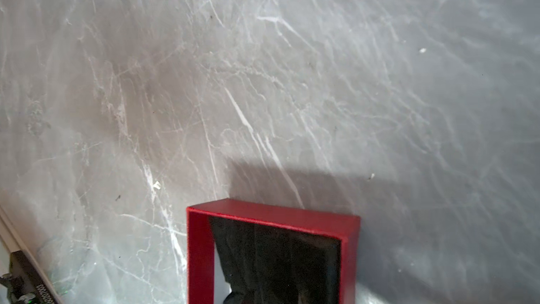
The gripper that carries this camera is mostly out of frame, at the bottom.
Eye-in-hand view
Give the sideways, vertical and forward/back distances from the fingertips to the red box at 338,226.
[A] 2.5 cm right, 2.3 cm up and 1.6 cm forward [B] 2.5 cm left, 2.3 cm up and 1.6 cm forward [C] 2.5 cm left, 2.3 cm down and 1.6 cm forward [D] 2.5 cm right, 2.3 cm down and 1.6 cm forward
Answer: [A]
